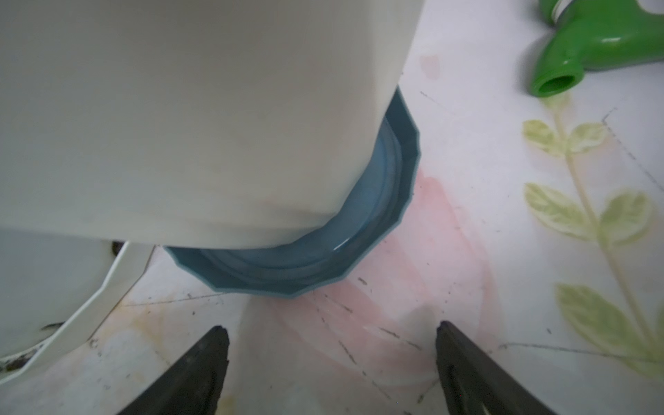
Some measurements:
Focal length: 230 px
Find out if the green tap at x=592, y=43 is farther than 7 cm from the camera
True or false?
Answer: true
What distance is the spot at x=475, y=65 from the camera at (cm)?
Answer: 15 cm
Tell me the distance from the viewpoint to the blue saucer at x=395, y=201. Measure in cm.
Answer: 12 cm
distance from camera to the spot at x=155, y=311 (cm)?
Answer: 12 cm
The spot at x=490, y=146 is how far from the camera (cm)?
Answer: 13 cm
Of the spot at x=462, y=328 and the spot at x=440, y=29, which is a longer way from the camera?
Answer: the spot at x=440, y=29
